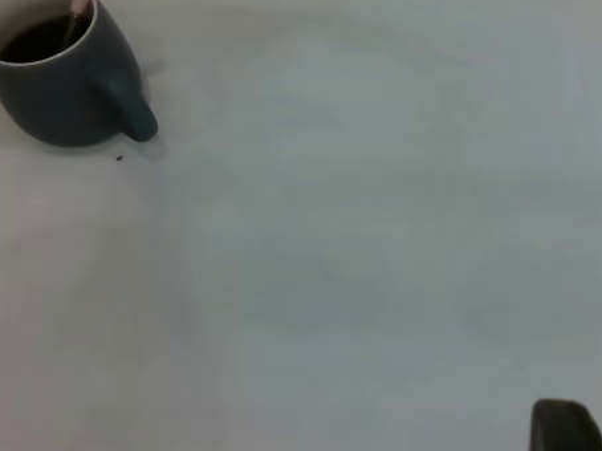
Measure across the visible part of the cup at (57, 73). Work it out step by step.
Actual span ≈ 9.2 cm
Endpoints: (2, 101), (125, 39)
Apparent span = √((125 - 2)² + (101 - 39)²) = 138 px
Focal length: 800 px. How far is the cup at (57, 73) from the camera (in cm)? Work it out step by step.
Distance = focal length · actual span / apparent span = 800 · 9.2 / 138 = 53.3 cm
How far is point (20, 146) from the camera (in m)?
0.588
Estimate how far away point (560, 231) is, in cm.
54.4
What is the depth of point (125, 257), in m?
0.543
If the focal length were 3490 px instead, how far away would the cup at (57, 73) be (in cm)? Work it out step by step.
Distance = focal length · actual span / apparent span = 3490 · 9.2 / 138 = 232.7 cm
